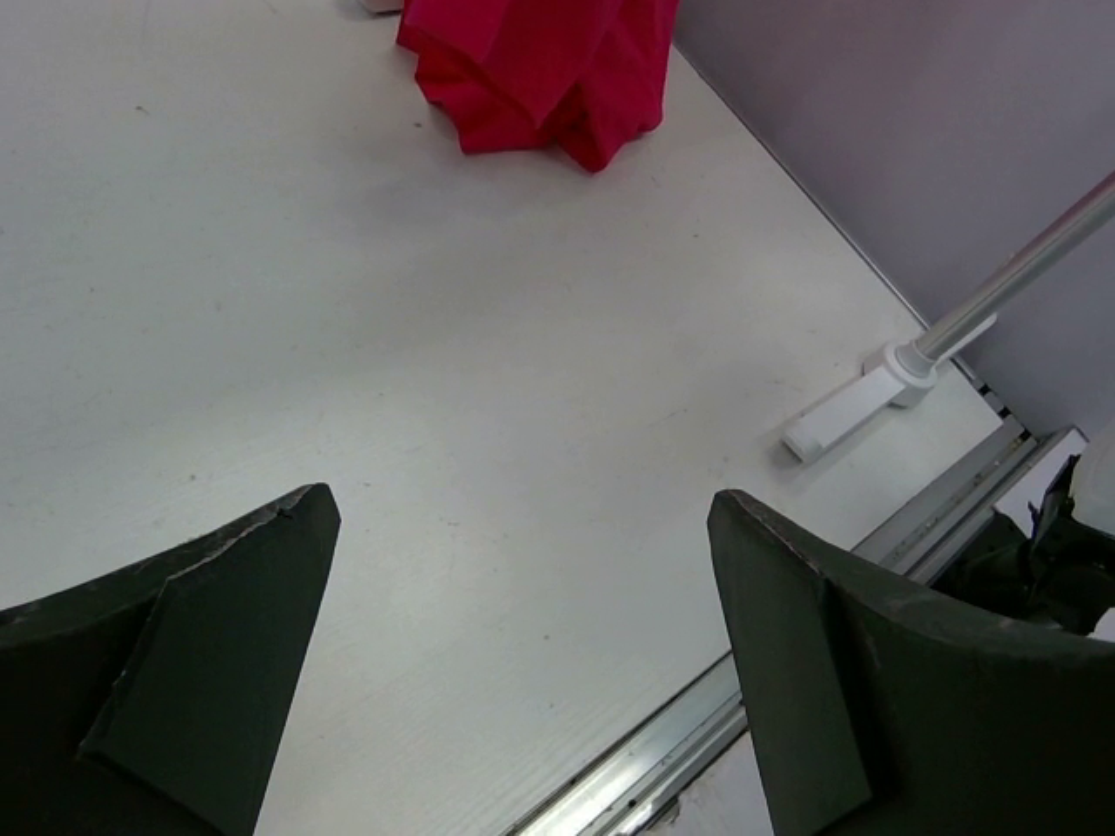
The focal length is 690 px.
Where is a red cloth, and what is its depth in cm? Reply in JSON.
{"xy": [528, 74], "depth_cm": 47.2}
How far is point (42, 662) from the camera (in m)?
0.065
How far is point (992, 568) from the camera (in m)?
0.503
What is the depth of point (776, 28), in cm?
77.8
